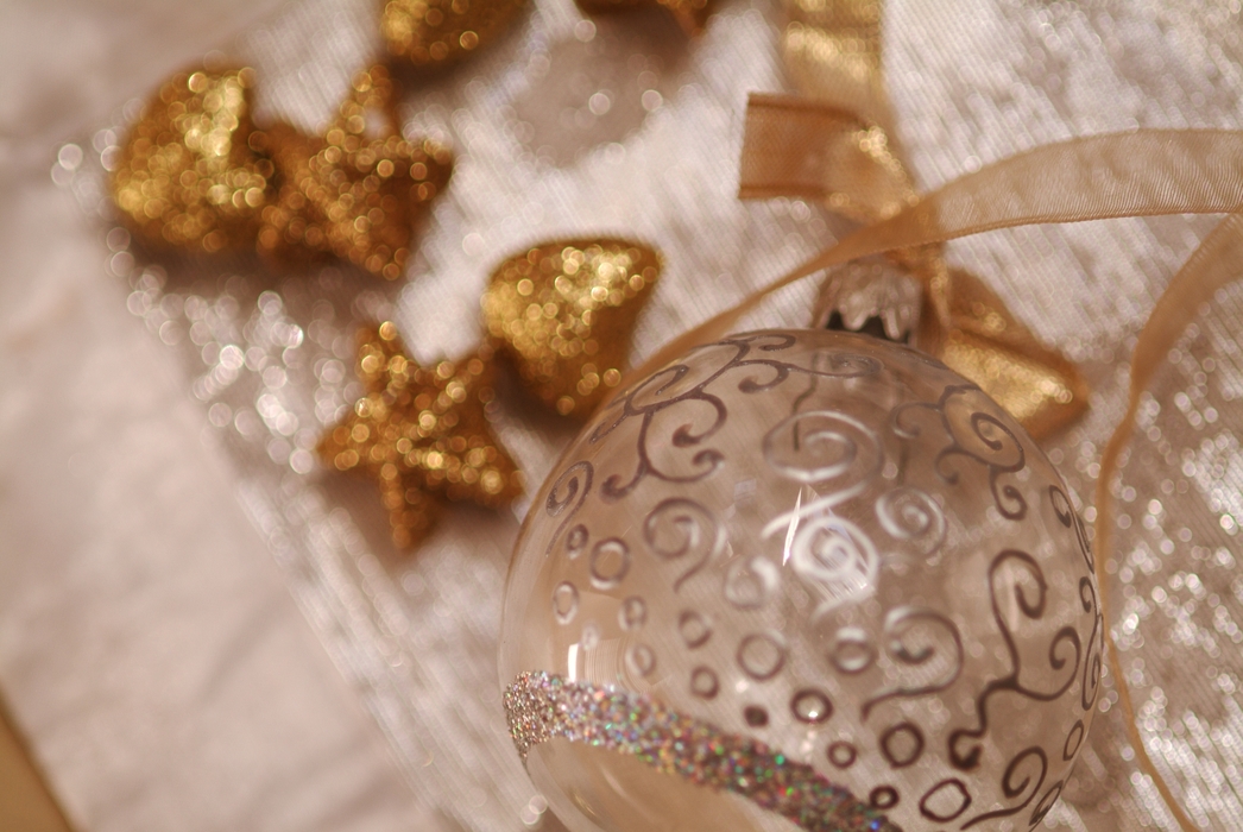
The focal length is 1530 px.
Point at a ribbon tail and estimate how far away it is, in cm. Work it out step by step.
Pixel: (1010, 360)
Edge pixels: (950, 272), (1071, 422)
Apparent size = √((1071 - 950)² + (422 - 272)²) = 193 px
Actual size ≈ 2.3 cm
Distance = focal length · actual size / apparent size = 1530 · 2.3 / 193 = 18.2 cm
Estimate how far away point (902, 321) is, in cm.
16.9
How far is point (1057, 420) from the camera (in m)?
0.18
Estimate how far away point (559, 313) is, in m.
0.19
